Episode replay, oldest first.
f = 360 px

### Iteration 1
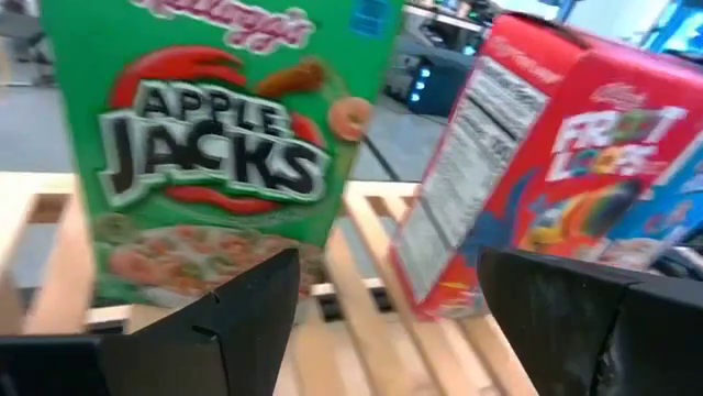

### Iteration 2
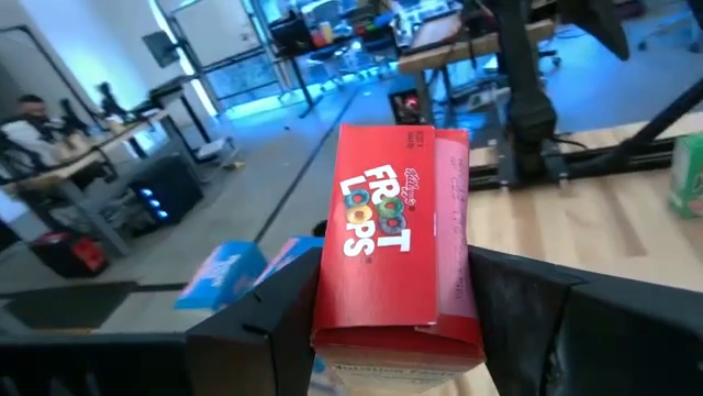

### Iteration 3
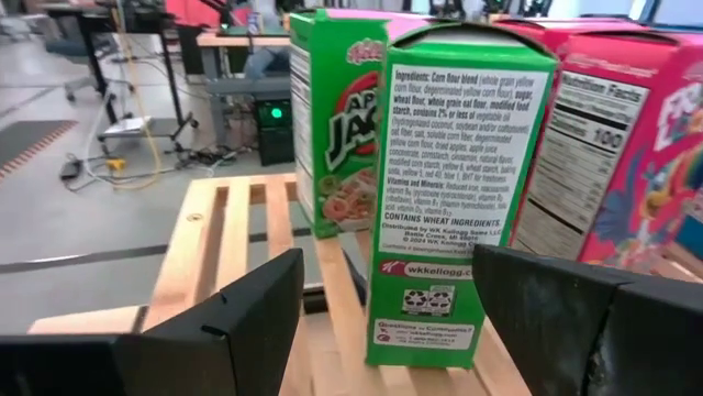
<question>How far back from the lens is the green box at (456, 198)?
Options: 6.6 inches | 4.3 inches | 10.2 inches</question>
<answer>4.3 inches</answer>
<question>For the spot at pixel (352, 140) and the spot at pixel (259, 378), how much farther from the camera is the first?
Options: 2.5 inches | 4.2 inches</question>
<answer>4.2 inches</answer>
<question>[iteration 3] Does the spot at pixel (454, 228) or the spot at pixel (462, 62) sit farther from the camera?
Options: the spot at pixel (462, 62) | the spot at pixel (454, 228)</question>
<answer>the spot at pixel (454, 228)</answer>
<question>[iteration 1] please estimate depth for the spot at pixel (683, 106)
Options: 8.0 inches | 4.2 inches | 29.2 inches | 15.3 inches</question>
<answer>4.2 inches</answer>
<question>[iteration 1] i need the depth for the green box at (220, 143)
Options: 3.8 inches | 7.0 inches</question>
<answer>3.8 inches</answer>
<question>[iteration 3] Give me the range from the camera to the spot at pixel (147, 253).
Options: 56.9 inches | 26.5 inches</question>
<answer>56.9 inches</answer>
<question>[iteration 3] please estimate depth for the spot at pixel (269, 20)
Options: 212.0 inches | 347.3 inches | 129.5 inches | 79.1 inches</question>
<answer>79.1 inches</answer>
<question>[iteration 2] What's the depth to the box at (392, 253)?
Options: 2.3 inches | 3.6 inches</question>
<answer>3.6 inches</answer>
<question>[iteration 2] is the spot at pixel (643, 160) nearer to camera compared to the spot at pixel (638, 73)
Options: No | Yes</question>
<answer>Yes</answer>
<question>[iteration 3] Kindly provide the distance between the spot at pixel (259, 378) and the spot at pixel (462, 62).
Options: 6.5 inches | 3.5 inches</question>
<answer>3.5 inches</answer>
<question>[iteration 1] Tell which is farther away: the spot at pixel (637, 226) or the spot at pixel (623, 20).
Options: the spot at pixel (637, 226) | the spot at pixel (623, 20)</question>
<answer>the spot at pixel (623, 20)</answer>
